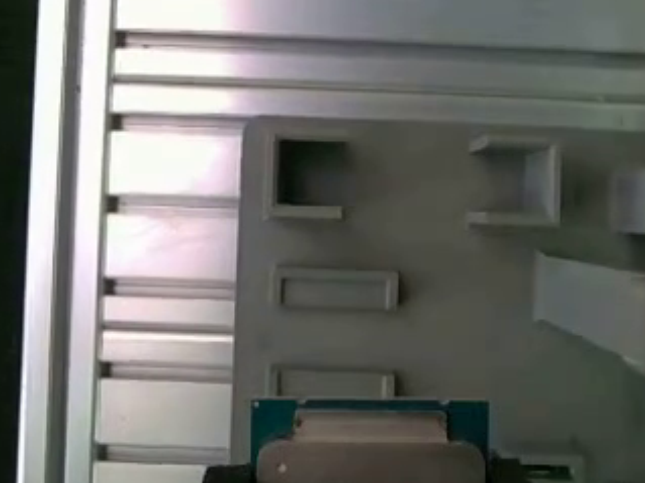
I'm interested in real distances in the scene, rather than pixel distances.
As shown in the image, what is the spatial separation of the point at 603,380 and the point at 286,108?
0.200 meters

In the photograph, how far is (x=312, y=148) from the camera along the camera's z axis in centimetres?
38.0

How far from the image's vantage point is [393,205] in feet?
1.252

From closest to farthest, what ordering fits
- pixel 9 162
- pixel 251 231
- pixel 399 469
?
pixel 399 469 → pixel 251 231 → pixel 9 162

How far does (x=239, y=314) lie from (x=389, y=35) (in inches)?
5.98

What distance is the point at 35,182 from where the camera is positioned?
1.263 ft

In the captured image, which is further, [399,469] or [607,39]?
[607,39]

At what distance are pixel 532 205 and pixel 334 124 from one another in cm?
9.9

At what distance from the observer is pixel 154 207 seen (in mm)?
389

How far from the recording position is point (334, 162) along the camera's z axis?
381 mm

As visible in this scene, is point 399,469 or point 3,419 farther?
point 3,419

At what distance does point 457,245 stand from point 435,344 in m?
0.048

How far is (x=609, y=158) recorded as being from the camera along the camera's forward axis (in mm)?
382

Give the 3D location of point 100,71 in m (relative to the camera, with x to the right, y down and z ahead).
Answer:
(-0.108, -0.082, 0.383)

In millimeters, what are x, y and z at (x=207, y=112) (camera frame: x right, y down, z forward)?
(-56, -63, 386)

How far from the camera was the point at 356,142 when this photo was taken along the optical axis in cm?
38.1

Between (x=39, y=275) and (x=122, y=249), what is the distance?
0.041m

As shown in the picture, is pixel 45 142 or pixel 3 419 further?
pixel 3 419

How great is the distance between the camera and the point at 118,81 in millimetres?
385

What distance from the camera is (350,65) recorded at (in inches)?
15.18

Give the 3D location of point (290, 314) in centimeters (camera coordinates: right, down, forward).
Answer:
(-1.5, 3.4, 38.2)

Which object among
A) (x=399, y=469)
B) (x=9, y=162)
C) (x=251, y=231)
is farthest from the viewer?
(x=9, y=162)

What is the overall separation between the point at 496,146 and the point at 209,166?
0.136 meters
